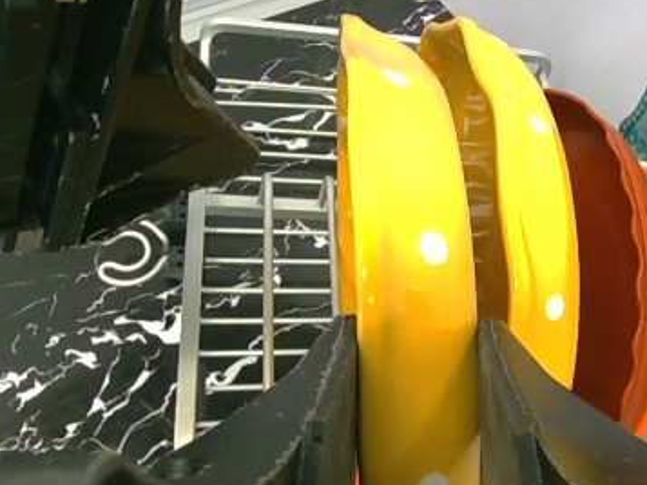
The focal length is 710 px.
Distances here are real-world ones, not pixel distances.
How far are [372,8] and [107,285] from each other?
15.44 inches

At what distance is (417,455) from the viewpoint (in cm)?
13.2

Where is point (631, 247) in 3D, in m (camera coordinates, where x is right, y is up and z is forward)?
(0.098, -0.001, 0.216)

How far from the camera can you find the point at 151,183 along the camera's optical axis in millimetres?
245

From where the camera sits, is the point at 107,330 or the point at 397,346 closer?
the point at 397,346

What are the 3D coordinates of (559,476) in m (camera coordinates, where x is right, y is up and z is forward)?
(0.023, -0.023, 0.066)

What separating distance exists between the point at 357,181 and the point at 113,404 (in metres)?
0.412

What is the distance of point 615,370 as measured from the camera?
8.52 inches

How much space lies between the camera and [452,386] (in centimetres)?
13.2

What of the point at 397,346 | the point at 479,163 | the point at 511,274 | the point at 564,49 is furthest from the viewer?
the point at 564,49

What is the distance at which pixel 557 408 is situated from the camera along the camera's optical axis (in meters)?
0.091

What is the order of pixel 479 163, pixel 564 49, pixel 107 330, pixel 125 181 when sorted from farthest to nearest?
pixel 564 49
pixel 107 330
pixel 125 181
pixel 479 163

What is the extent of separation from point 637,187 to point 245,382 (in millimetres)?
355

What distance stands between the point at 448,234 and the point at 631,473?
71 mm

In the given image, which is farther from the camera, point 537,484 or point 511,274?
point 511,274

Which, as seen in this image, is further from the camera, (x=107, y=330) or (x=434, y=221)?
(x=107, y=330)

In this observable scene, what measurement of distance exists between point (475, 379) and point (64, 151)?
12.2 centimetres

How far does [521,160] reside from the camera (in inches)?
7.52

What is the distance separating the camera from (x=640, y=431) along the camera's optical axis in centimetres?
23.7

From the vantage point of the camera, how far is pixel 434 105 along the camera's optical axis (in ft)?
0.478

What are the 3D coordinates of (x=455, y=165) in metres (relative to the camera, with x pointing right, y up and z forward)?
(0.026, 0.015, 0.140)

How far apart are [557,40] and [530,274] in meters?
0.521

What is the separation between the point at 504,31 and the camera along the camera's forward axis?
690 mm
